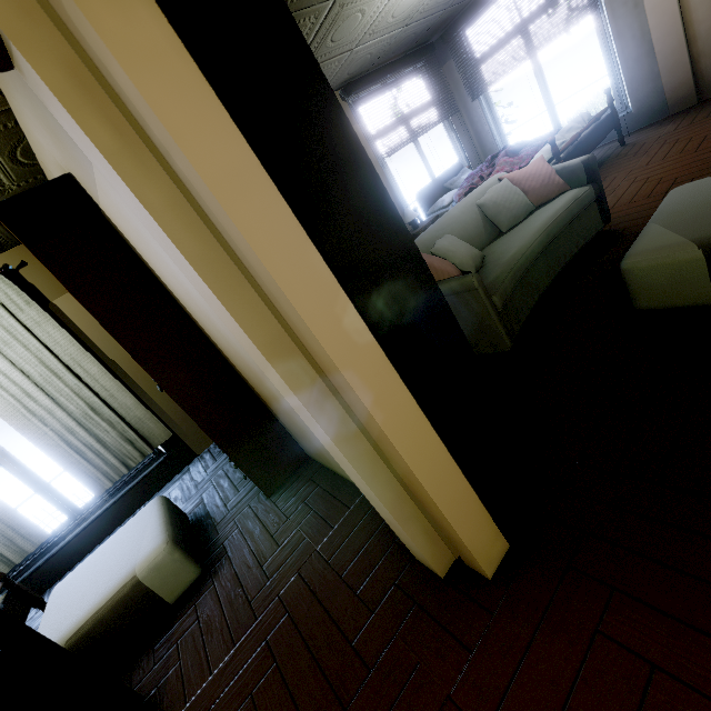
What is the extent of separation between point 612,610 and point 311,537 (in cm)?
148

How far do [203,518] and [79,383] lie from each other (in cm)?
196

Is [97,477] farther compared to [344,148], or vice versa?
[97,477]

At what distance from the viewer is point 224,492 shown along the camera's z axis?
10.4 ft

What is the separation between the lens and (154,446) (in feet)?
13.1

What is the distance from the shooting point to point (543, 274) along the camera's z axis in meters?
2.78

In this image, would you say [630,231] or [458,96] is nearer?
[630,231]

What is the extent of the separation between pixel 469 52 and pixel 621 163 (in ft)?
10.9

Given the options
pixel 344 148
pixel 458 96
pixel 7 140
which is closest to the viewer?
pixel 344 148

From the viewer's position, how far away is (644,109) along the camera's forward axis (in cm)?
500

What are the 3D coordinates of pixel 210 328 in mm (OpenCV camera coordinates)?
(-882, -166, 2162)

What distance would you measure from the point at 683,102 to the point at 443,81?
3409 millimetres

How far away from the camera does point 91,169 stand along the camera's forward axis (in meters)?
1.61

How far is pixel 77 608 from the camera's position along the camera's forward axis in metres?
2.17

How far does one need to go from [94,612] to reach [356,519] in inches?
63.1

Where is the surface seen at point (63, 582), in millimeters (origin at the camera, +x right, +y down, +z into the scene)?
(-2115, 1648, 2578)

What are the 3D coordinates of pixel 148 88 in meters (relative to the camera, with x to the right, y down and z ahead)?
(-0.44, -0.56, 0.75)

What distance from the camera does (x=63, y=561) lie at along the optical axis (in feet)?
12.1

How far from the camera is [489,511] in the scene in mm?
1476

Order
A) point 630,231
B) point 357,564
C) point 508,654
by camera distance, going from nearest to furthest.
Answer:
point 508,654 → point 357,564 → point 630,231

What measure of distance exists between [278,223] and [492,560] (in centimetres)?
141

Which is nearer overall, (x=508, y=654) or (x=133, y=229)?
(x=508, y=654)

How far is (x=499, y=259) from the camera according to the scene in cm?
268
